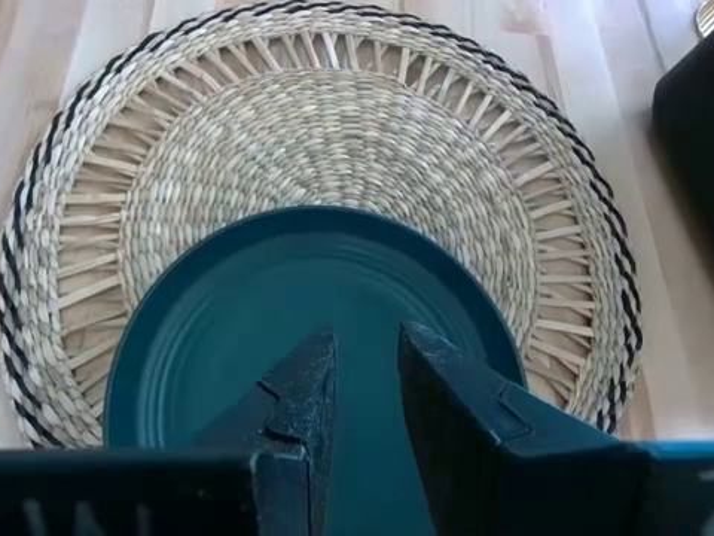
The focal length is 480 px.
Of the dark teal plate @ 304,320 and point 545,469, the more remote from the camera is the dark teal plate @ 304,320.
In camera coordinates, point 42,369 has a depth of 241 mm.
The camera is separated from point 707,72 by 305 mm.
Compared with point 310,499, point 304,45 is farther from the lens by 275 mm.
Of point 333,152 and point 369,307, the camera is farther from point 333,152.
The estimated distance from the dark teal plate @ 304,320 to point 545,469 is 216 mm.
The distance separating point 310,499 and point 333,152 is roughly 270 mm.
